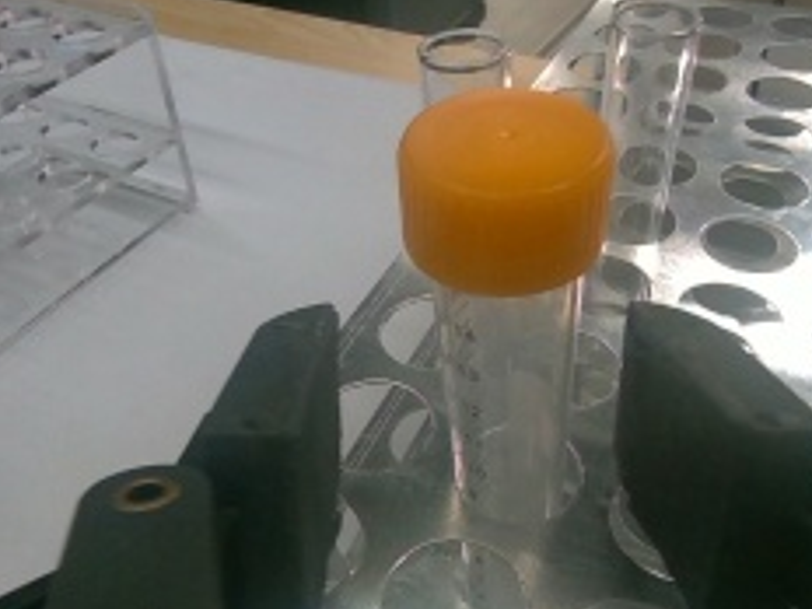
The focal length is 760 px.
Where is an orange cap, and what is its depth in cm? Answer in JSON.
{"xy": [505, 155], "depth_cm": 7.0}
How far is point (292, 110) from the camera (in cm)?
34.6
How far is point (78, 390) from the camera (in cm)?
22.5
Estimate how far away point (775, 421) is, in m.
0.07
